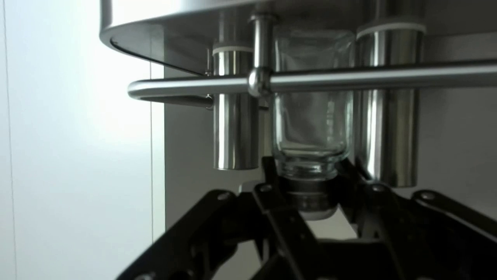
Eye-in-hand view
From the camera's viewpoint, the farther of the surface at (322, 178) and the surface at (100, 219) is the surface at (100, 219).
From the camera's viewpoint, the farther of the surface at (321, 118) and the surface at (441, 85) is the surface at (321, 118).
From the camera's viewpoint, the farther of the salt shaker at (313, 113) and the surface at (217, 148) is the surface at (217, 148).
The surface at (268, 71) sits 12.9 centimetres from the camera.
Seen from the camera, the surface at (378, 35) lies at a depth of 13.5 centimetres.
The segment joining the salt shaker at (313, 113) and the surface at (321, 118) has a length of 0.5 centimetres.
